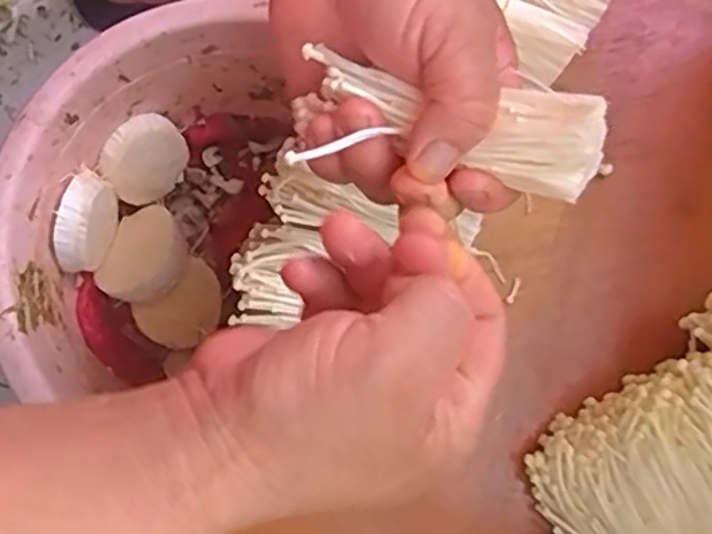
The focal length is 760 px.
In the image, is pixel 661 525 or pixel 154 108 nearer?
pixel 661 525

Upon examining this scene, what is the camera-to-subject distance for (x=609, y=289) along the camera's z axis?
1.548 ft

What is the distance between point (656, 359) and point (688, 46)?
0.198 meters

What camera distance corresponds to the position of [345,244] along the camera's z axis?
24.9cm

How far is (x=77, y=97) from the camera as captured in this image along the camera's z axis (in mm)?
563

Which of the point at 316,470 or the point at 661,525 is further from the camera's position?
the point at 661,525

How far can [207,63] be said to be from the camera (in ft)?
2.057

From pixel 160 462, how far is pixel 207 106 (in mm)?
523

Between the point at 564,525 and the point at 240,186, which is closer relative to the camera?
the point at 564,525

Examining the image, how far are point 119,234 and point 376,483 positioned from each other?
20.12 inches

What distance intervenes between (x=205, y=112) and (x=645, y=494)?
477 mm

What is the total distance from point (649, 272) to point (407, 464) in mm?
304

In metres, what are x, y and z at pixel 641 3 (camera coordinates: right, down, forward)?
(0.180, -0.170, 0.509)

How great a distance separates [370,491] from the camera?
8.76 inches

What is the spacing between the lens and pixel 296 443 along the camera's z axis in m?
0.211

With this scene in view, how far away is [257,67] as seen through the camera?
2.116 ft

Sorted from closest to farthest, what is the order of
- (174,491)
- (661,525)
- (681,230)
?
1. (174,491)
2. (661,525)
3. (681,230)

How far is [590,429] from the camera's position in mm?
424

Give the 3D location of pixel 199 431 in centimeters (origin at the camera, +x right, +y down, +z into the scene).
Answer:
(-4.6, 4.7, 21.7)

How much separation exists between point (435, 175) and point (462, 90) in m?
0.030

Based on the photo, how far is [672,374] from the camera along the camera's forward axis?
0.413 metres

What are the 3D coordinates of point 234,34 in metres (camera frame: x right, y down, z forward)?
(-0.100, -0.191, 0.600)

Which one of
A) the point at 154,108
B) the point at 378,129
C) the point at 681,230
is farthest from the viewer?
the point at 154,108
